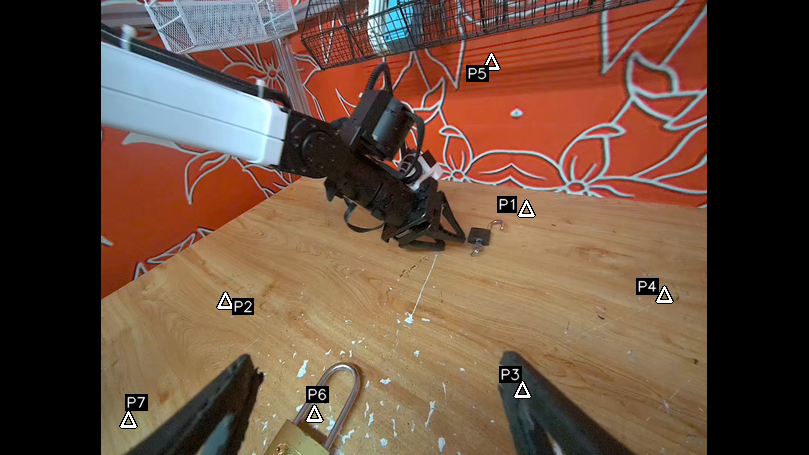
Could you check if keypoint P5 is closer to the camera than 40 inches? Yes
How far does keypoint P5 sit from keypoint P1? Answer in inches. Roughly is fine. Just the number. 10
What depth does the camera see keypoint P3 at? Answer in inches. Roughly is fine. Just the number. 3
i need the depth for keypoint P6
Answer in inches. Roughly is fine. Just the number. 10
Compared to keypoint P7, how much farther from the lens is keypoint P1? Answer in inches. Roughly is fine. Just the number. 9
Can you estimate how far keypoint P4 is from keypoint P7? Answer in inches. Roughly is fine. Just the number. 25
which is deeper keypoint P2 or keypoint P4 keypoint P2
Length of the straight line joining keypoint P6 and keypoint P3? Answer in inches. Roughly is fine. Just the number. 10
